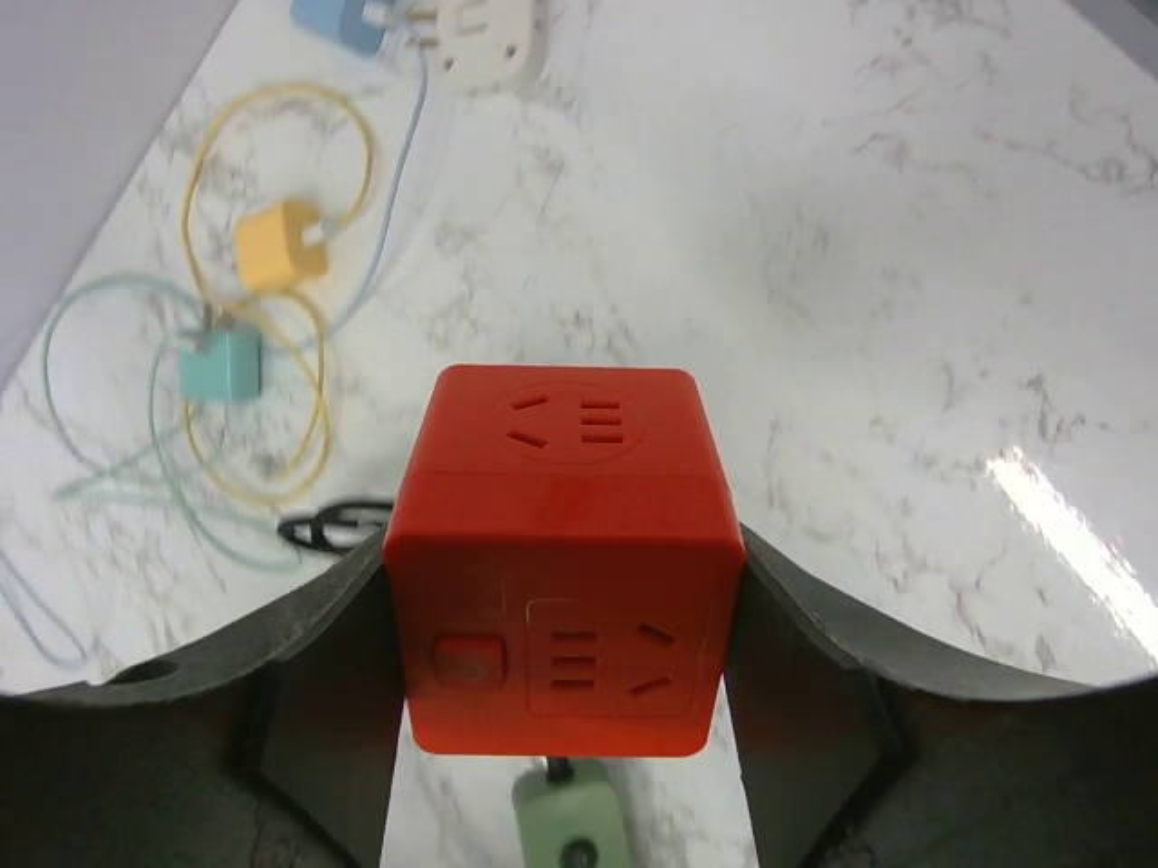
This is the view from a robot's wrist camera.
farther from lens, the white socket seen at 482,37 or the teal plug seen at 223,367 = the teal plug
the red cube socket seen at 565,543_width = 0.058 m
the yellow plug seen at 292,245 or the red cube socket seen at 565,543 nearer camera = the red cube socket
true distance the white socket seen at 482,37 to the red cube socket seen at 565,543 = 0.309 m
